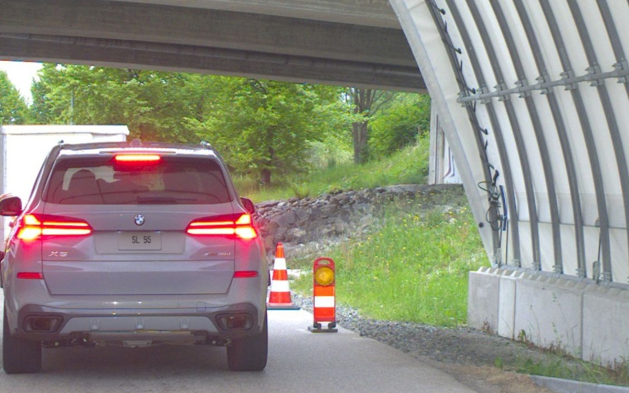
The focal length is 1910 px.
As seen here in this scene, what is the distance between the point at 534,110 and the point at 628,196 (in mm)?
2382

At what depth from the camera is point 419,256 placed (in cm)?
2800

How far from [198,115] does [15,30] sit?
2273 centimetres

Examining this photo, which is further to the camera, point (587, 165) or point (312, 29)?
point (312, 29)

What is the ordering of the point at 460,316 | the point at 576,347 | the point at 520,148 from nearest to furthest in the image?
the point at 576,347 → the point at 520,148 → the point at 460,316

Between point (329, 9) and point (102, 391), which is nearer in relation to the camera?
point (102, 391)

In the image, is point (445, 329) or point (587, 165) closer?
point (587, 165)

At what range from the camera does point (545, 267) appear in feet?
65.8

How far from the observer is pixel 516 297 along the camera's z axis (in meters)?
18.9

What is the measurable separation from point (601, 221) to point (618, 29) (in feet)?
7.92

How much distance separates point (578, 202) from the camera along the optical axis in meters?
17.9

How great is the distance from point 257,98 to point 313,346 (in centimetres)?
4060

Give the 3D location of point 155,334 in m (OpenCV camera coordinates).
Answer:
(-1.12, 0.97, 13.40)

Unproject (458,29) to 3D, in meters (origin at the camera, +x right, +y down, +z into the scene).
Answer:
(1.51, -1.74, 20.06)

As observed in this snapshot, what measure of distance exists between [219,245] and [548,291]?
17.4 feet

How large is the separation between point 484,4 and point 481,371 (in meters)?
4.48

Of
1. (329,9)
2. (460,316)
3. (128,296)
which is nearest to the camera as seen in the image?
(128,296)

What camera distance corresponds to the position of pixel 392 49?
43109 mm

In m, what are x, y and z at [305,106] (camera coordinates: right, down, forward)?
(-0.28, -2.76, 58.97)

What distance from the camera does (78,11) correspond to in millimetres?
38292

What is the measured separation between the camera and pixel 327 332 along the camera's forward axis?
1852cm

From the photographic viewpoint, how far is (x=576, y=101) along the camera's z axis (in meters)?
17.2

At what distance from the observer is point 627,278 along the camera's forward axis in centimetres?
1672
